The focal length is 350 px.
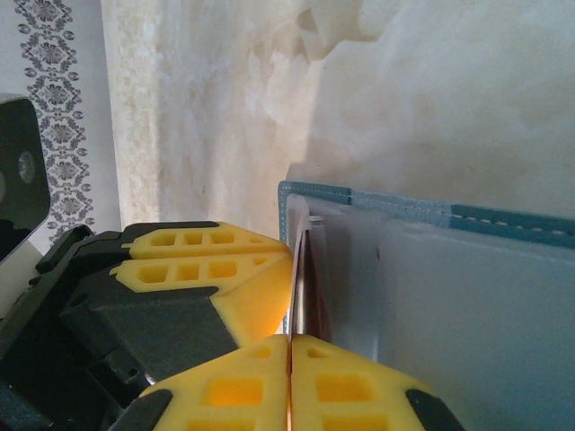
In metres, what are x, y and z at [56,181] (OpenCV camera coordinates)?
(-0.374, -0.061, 0.566)

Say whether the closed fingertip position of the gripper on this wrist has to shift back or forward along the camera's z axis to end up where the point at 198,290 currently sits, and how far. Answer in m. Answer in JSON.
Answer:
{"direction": "forward", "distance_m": 0.020}

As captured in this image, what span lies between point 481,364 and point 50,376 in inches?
4.67

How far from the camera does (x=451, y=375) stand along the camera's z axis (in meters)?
0.097

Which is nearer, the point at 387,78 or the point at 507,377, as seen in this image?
the point at 507,377

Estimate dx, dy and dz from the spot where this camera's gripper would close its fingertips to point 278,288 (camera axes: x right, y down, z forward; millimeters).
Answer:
(-4, -10, 37)

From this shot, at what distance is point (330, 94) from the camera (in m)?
0.131

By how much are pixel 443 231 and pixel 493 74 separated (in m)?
0.041

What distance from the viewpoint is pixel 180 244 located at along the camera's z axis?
139mm

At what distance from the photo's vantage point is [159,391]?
0.063 m

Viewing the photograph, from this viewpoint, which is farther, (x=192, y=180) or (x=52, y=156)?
(x=52, y=156)

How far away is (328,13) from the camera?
12.7 cm

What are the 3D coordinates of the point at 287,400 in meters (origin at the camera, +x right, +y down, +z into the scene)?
(0.000, 0.034, 0.065)

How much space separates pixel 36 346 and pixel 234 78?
0.501 ft

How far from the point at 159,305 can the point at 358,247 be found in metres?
0.068

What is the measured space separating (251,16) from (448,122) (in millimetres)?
122

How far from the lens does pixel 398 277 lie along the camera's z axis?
0.110 meters

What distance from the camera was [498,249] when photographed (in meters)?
0.084

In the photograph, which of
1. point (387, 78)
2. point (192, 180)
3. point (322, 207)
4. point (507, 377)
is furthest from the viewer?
point (192, 180)

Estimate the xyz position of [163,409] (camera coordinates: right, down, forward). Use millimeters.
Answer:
(-20, 31, 58)

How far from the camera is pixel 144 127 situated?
37.4 centimetres

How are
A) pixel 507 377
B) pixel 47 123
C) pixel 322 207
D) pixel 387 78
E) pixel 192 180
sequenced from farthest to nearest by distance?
pixel 47 123, pixel 192 180, pixel 322 207, pixel 387 78, pixel 507 377

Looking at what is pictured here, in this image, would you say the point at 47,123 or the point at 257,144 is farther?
the point at 47,123

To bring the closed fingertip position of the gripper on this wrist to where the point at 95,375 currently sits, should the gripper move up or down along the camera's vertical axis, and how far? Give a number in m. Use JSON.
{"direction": "down", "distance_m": 0.018}

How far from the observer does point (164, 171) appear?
0.329m

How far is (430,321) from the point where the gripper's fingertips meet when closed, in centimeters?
4.2

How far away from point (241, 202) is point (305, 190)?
0.062 metres
